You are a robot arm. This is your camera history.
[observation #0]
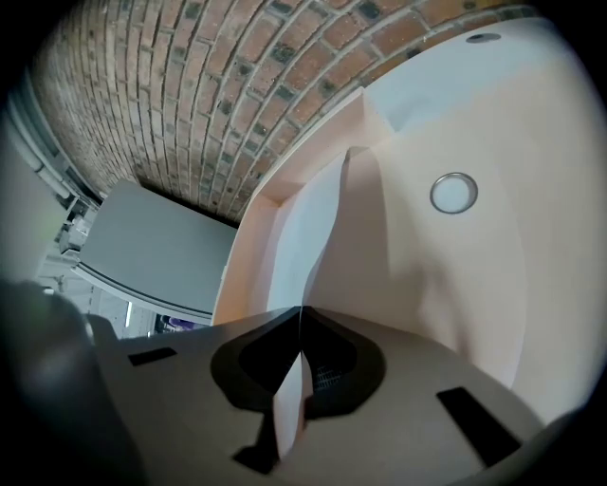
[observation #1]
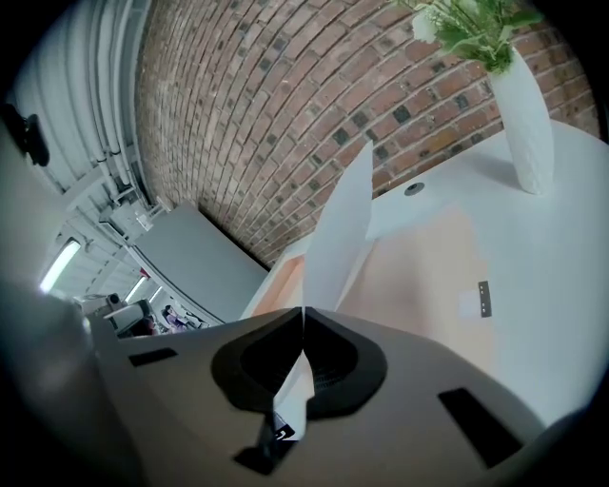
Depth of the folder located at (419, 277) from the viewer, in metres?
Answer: I'd estimate 0.183 meters.
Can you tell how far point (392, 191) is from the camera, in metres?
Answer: Estimated at 0.419 meters.
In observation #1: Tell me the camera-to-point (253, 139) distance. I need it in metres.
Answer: Its depth is about 0.486 meters.
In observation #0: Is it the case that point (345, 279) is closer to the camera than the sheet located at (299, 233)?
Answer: yes
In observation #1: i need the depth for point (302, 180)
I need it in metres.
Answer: It's 0.545 meters away.
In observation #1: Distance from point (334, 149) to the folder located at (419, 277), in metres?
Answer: Just about 0.433 meters.
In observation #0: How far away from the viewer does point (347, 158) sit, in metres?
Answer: It's roughly 0.146 meters from the lens.
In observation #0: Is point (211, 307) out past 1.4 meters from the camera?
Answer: no
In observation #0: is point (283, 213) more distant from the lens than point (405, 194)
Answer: yes
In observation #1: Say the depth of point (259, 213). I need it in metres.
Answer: Somewhere near 0.788 meters.
